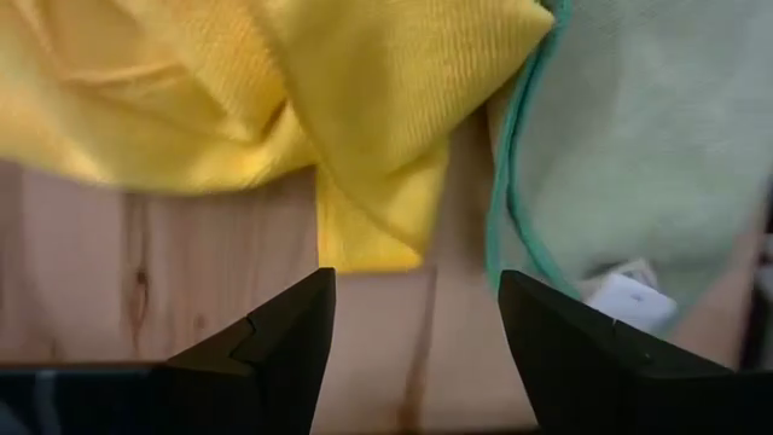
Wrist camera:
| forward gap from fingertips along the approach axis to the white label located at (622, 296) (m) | 0.058 |
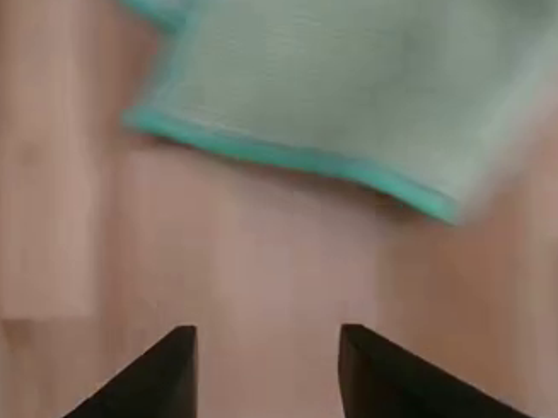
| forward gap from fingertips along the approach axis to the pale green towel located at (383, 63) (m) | 0.071 |
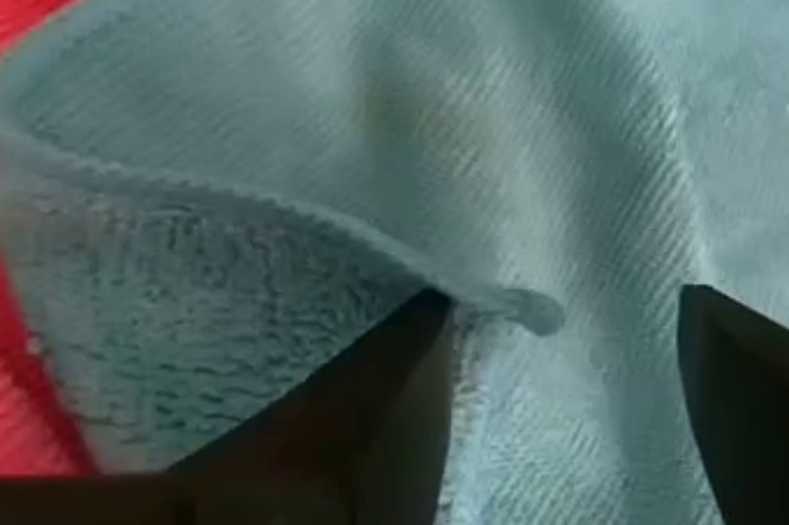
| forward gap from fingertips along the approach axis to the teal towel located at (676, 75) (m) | 0.077 |
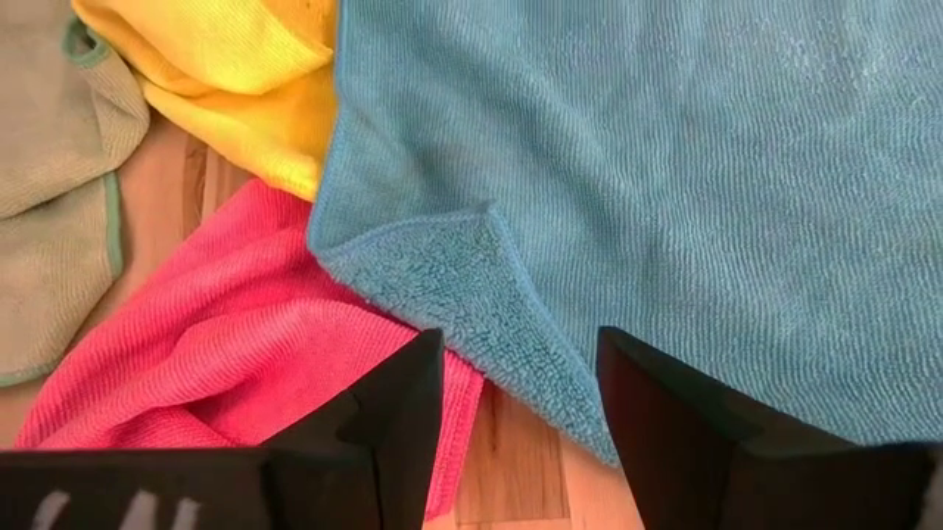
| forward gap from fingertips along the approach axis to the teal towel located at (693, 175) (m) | 0.097 |
